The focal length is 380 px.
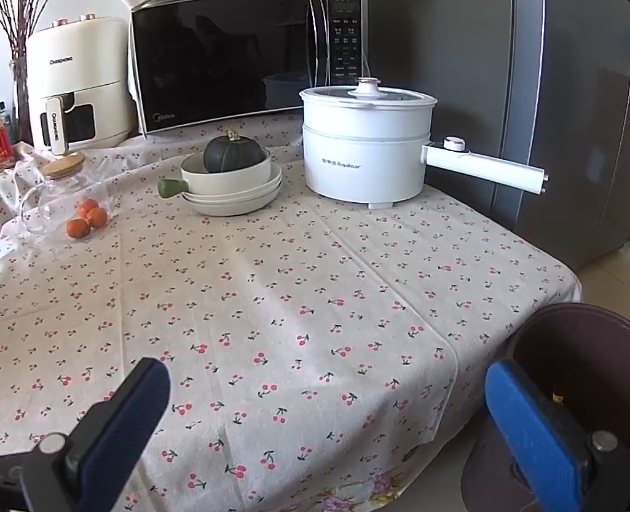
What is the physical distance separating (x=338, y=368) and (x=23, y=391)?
0.33 m

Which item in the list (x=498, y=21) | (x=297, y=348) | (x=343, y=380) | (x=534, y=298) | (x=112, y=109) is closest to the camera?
(x=343, y=380)

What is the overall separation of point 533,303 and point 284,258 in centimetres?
31.0

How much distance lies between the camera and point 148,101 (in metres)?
0.59

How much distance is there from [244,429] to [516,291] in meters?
0.33

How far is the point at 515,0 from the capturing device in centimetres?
46.8

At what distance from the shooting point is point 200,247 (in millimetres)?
518

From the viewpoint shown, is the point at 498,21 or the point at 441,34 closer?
the point at 498,21

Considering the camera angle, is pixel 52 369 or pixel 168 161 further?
pixel 168 161

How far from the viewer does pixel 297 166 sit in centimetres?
76.1

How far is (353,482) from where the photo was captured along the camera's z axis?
340mm

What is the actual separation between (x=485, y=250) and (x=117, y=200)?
64.7 centimetres

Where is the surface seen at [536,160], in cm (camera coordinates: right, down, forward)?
(39.5, -17.1, 57.7)

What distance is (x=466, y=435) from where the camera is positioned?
0.54 metres

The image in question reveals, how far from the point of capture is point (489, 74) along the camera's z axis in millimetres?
594

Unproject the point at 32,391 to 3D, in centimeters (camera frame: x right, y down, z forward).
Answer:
(-29.0, 13.8, 28.8)

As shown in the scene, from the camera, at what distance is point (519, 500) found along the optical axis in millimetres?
321

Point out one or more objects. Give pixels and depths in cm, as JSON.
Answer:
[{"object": "cherry-print tablecloth", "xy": [251, 300], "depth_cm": 41.7}]
